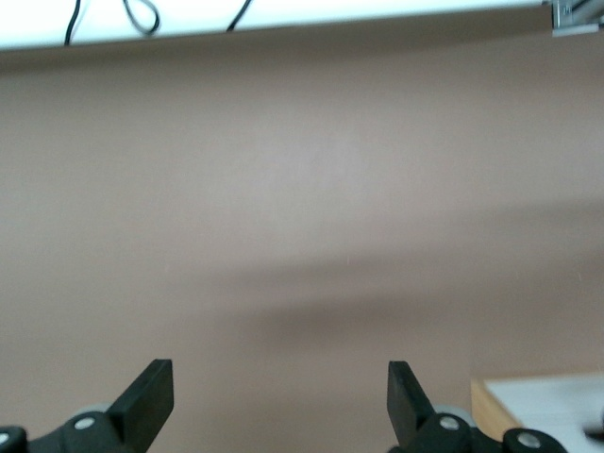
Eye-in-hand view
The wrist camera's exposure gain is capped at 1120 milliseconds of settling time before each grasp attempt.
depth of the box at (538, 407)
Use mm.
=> 478 mm.
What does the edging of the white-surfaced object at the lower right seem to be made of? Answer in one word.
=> Wood
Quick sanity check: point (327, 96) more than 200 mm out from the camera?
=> Yes.
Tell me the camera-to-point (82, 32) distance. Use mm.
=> 525 mm.
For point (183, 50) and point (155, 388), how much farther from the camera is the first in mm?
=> 397 mm.
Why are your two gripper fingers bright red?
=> The gripper fingers aren't red; they're black.
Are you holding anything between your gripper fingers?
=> No, there is nothing between the gripper fingers.
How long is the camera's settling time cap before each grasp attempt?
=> 1120 milliseconds
